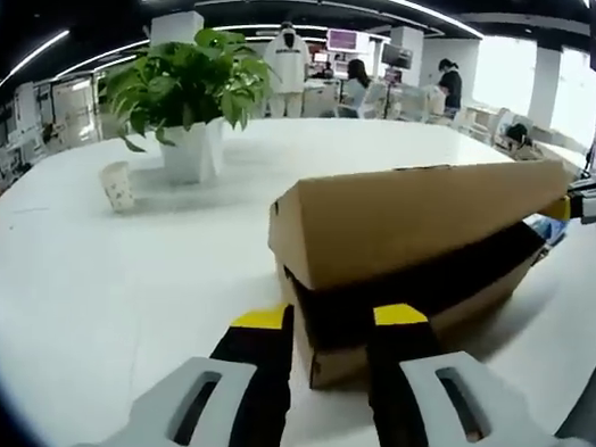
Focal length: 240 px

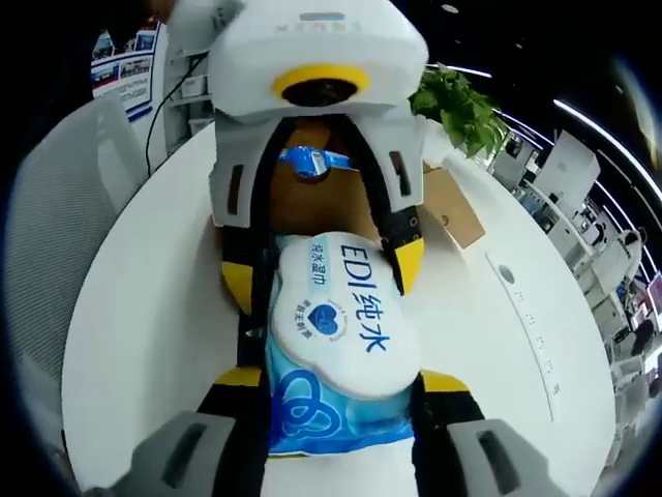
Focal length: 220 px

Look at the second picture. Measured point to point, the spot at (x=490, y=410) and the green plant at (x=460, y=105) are sixty-three centimetres apart.
